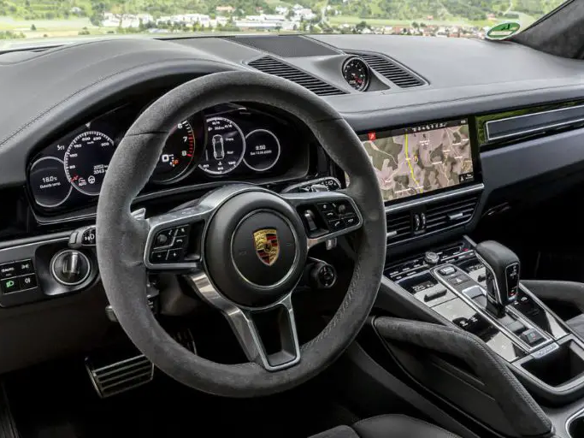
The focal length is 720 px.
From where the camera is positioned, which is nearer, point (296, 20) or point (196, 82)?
point (196, 82)

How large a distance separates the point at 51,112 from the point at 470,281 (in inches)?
57.0

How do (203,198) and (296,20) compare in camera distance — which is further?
(296,20)

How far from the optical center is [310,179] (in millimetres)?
1907

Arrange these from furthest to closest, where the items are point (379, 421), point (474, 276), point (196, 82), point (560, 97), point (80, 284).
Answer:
point (560, 97)
point (474, 276)
point (379, 421)
point (80, 284)
point (196, 82)

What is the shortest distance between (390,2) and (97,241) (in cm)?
184

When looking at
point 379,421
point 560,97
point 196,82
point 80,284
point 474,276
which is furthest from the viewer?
point 560,97

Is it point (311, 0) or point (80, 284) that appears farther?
point (311, 0)

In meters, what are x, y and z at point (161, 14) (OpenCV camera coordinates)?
(-0.40, -0.62, 2.19)

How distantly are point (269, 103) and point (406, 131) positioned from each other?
999 mm

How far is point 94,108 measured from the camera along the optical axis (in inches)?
62.3

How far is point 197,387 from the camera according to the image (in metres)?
1.34

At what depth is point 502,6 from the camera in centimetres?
307

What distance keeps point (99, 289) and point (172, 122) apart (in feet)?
1.88

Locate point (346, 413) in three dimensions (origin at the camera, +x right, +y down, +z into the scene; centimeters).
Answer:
(18, 63, 231)

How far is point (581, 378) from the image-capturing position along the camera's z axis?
79.7 inches

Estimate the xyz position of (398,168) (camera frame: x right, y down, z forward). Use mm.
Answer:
(343, -163, 2290)

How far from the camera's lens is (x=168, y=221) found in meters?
1.30

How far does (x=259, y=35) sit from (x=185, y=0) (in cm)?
51

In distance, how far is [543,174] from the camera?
9.27 ft

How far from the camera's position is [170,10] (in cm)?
219

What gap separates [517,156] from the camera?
8.79 feet

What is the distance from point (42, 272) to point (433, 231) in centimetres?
136
